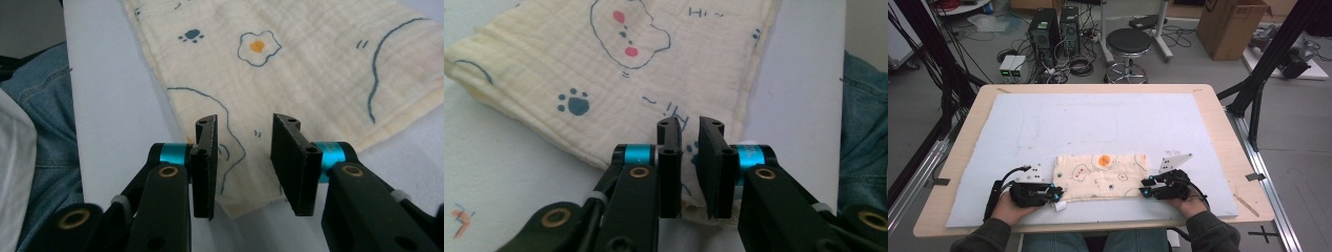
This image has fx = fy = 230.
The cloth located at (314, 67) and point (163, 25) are 0.119 metres apart.
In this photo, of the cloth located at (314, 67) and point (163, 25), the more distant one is point (163, 25).
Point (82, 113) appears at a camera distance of 0.150 metres.
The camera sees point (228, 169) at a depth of 0.110 metres.
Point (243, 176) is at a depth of 0.107 metres.
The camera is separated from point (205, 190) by 0.074 metres.
